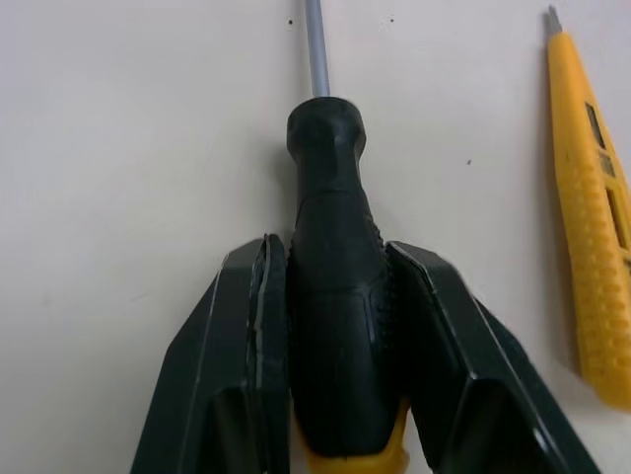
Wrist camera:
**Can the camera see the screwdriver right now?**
Yes.

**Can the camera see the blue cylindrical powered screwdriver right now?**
No.

